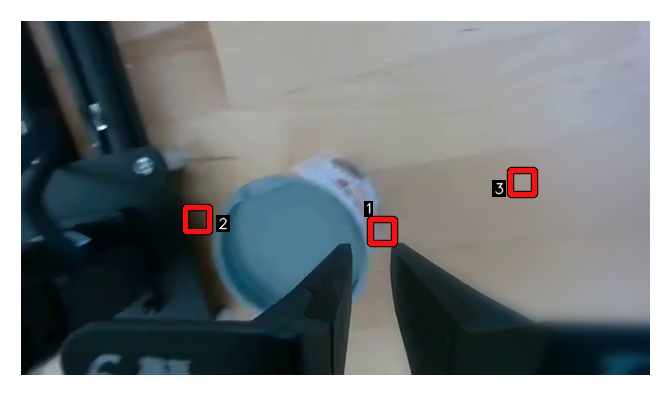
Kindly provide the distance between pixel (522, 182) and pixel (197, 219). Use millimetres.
181mm
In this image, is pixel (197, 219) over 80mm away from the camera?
yep
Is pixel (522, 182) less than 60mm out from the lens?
nope
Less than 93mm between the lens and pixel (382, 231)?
nope
